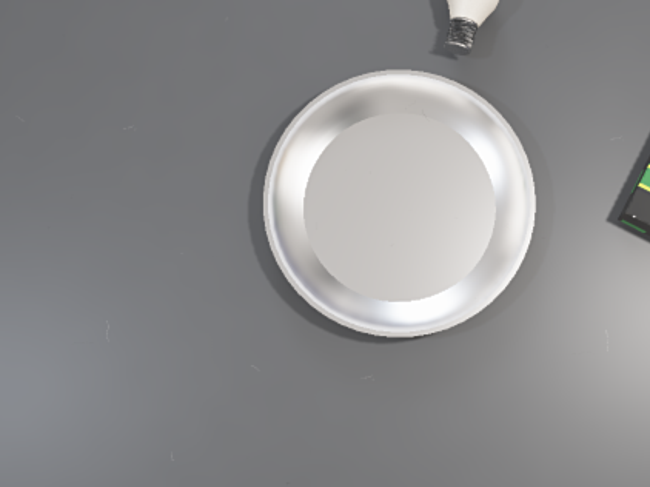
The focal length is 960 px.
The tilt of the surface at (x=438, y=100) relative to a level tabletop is 32 deg.
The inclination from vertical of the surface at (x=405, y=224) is 90 deg.
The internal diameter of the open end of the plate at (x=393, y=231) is 15.4 cm.
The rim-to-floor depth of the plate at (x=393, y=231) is 1.4 cm.
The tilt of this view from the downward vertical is 11 deg.
